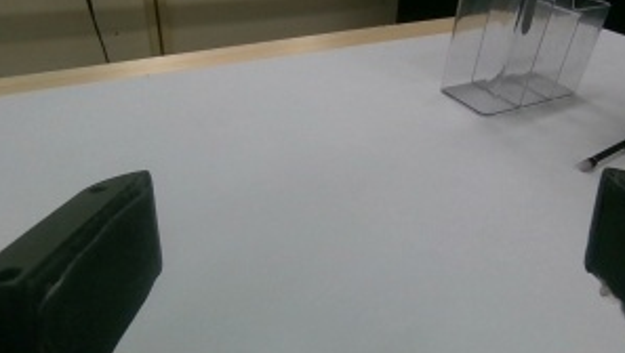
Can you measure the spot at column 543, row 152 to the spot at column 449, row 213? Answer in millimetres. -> 117 mm.
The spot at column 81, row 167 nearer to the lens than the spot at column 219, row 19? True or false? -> True.
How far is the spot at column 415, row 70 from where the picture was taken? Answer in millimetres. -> 448 mm.
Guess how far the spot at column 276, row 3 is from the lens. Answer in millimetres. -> 1616 mm.
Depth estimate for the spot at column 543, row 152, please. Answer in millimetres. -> 333 mm.
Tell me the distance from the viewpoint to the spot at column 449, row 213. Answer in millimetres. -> 271 mm.
